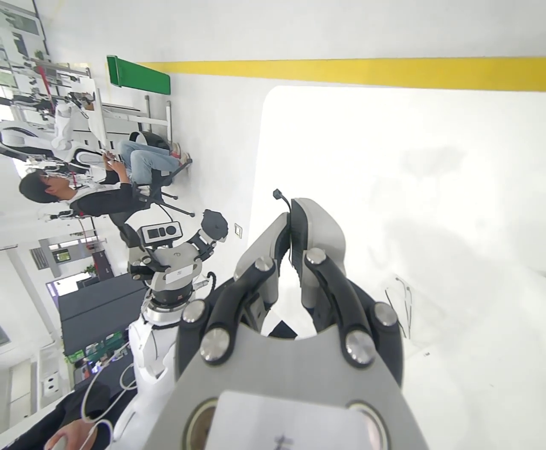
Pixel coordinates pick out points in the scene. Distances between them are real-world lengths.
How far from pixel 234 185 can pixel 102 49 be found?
379.1 cm

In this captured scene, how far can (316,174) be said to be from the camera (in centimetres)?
38.8

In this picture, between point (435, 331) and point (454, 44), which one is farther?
point (454, 44)

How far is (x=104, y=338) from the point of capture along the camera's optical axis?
11.239 feet

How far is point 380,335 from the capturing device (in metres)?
0.063

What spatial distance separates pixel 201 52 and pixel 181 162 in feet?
3.507

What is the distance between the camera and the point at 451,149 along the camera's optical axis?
25.0 centimetres

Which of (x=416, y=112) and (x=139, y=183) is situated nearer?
(x=416, y=112)

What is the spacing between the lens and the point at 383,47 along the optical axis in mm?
815

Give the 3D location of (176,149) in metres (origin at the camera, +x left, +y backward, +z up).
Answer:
(1.353, -2.265, 0.731)

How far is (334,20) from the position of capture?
92.1 cm

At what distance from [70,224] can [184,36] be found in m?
5.486

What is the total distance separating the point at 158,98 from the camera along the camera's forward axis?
232.7cm

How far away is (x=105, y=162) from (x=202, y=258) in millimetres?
2417

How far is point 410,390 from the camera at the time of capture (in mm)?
346

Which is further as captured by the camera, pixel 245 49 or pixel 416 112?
pixel 245 49

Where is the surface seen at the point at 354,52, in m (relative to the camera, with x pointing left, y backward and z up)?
(-0.305, -0.889, 0.738)

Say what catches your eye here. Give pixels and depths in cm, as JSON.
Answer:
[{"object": "white label", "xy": [281, 422], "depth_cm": 4.3}]
